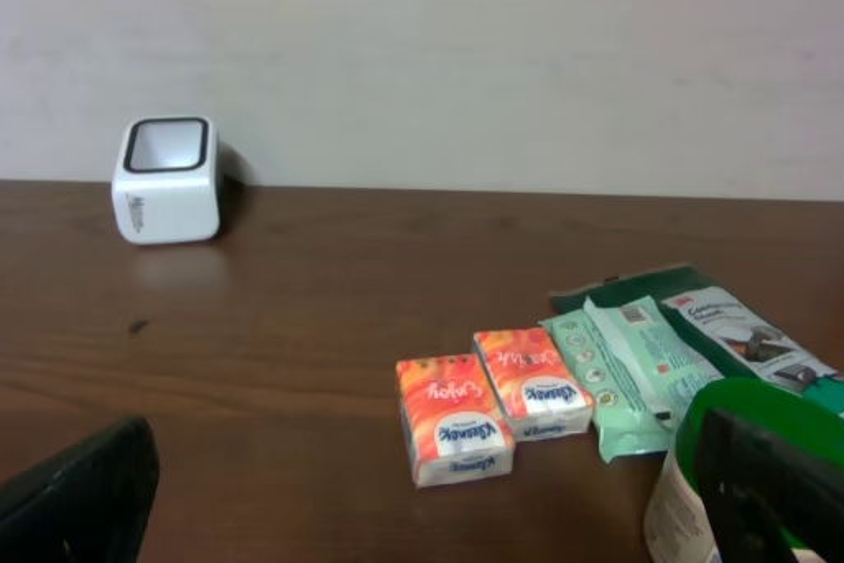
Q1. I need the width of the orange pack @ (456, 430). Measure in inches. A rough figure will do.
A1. 2 in

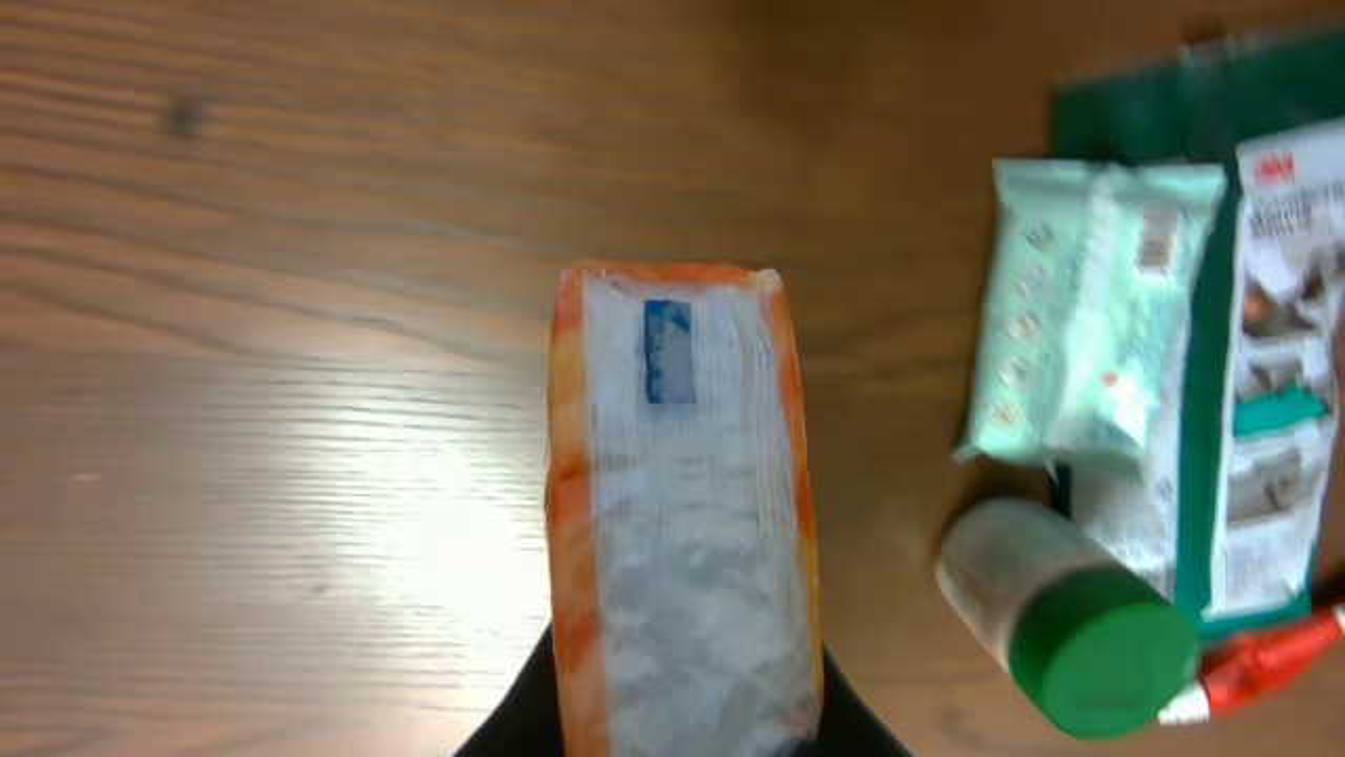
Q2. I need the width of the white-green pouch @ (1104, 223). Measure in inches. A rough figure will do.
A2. 3 in

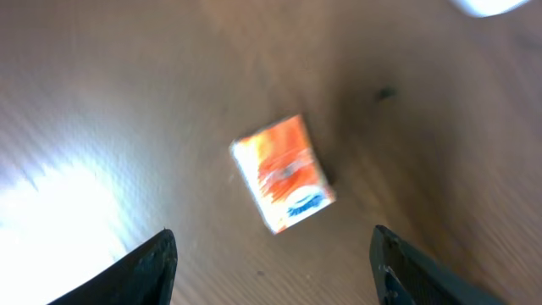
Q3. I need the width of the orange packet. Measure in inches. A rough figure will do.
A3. 2 in

